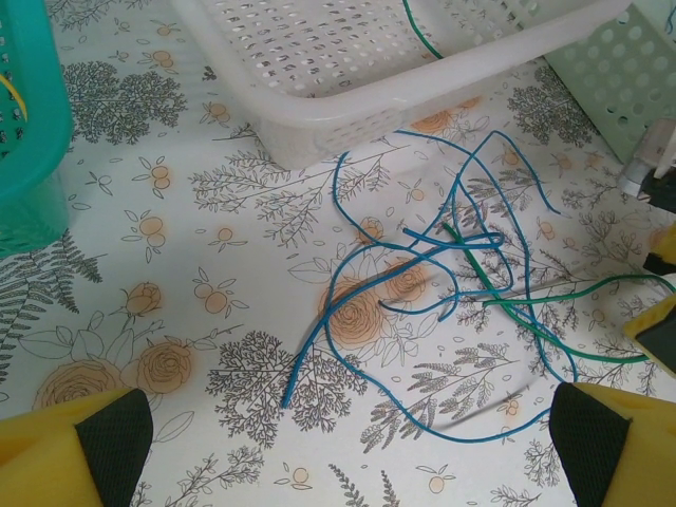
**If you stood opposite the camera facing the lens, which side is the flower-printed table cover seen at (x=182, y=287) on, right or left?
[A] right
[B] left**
[A] right

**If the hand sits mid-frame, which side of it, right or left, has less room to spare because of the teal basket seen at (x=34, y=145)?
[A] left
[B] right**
[A] left

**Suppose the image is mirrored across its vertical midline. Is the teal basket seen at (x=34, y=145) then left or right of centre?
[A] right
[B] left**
[A] right

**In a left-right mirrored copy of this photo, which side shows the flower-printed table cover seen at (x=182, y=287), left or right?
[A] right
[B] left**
[A] right

